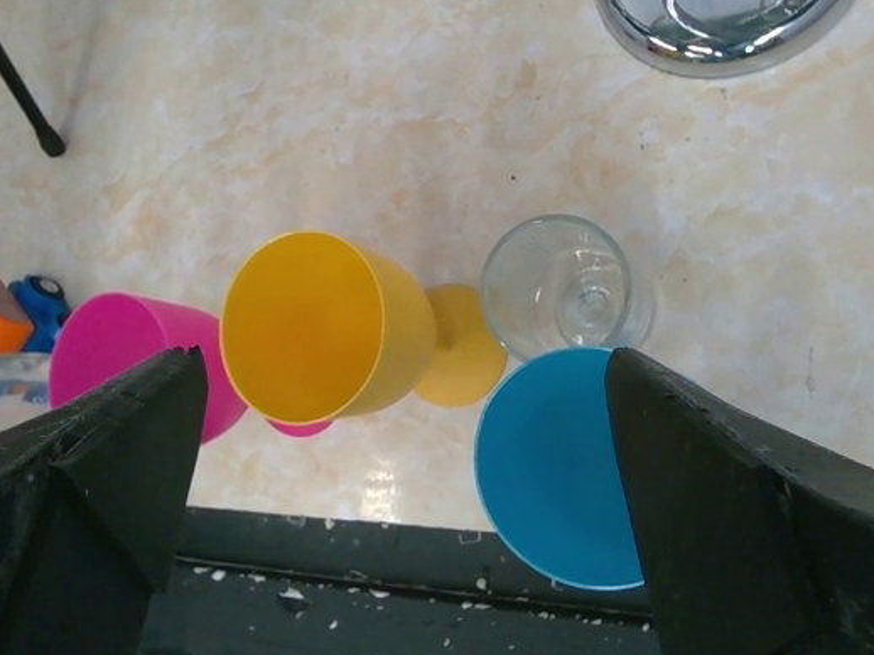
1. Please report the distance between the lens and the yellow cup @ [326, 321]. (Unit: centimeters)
34.9 centimeters
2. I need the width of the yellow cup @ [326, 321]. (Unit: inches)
3.7 inches
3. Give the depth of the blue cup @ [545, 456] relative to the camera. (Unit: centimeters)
27.0 centimeters
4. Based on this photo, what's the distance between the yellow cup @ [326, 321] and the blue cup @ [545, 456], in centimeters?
12.8 centimeters
